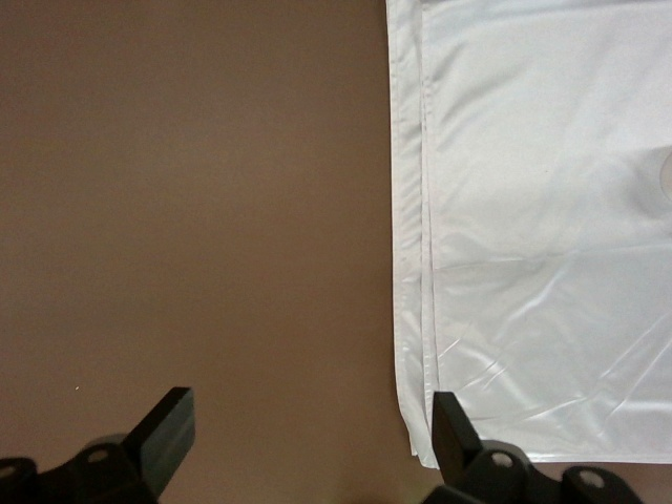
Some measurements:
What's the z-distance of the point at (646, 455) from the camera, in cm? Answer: around 63.2 centimeters
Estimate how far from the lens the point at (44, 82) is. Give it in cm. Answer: around 56.6 centimeters
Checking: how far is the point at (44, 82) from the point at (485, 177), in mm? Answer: around 630 millimeters
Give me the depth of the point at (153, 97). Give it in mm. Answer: around 563 millimeters
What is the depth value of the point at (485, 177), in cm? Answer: around 56.1 centimeters
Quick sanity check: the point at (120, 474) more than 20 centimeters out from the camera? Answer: nope
